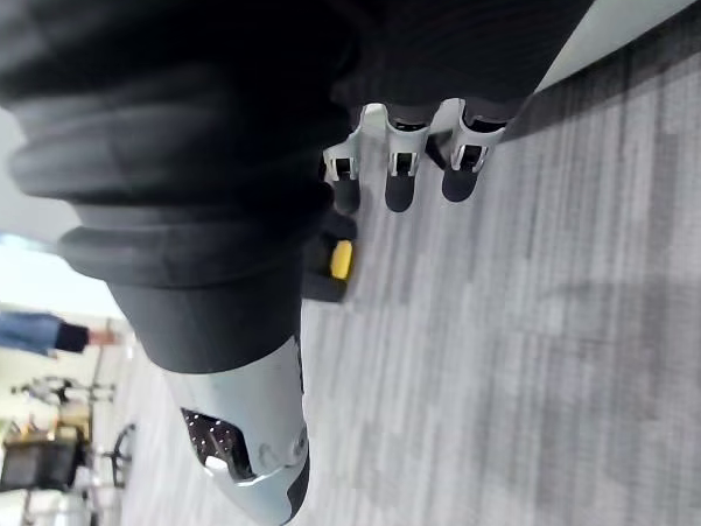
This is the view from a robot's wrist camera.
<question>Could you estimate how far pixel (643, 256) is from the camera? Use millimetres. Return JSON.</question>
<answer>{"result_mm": 508}</answer>
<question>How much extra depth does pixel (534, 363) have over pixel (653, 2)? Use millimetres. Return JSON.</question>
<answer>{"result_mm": 193}</answer>
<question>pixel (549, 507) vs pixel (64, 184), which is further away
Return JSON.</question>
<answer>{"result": "pixel (549, 507)"}</answer>
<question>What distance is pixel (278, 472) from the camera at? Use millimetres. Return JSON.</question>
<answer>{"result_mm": 78}</answer>
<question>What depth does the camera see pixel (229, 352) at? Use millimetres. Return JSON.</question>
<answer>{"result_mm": 63}</answer>
